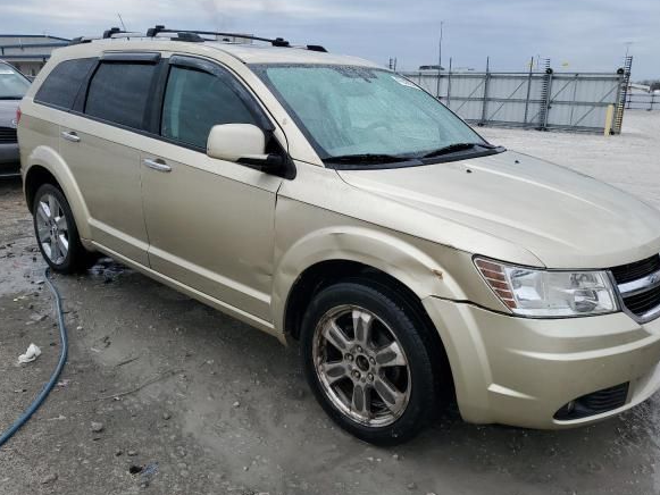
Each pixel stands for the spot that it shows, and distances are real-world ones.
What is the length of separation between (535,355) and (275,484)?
4.10ft

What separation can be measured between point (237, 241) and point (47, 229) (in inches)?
105

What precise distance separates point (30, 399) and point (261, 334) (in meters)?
1.42

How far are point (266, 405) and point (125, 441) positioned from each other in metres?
0.73

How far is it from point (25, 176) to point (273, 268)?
3107 millimetres

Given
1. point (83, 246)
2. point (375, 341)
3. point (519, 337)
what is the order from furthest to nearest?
1. point (83, 246)
2. point (375, 341)
3. point (519, 337)

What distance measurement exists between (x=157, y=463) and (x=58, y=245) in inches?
112

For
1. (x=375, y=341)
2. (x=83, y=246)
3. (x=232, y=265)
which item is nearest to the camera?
(x=375, y=341)

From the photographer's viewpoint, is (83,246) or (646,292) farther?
(83,246)

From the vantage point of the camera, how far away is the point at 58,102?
467cm

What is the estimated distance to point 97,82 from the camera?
171 inches

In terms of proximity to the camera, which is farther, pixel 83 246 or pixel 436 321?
pixel 83 246

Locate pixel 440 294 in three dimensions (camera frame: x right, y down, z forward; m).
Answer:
(0.44, 0.19, 2.39)

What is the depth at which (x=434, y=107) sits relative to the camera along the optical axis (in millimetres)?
3989

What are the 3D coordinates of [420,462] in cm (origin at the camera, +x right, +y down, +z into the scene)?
(42, 100, 277)

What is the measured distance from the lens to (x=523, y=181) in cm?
306

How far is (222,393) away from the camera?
10.9ft

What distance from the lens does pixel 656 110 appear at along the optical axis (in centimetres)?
3756

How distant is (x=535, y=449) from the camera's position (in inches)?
114

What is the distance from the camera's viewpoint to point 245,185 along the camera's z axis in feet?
10.2

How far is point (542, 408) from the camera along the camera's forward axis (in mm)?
2344

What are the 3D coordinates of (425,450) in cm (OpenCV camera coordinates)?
(46, 98, 286)
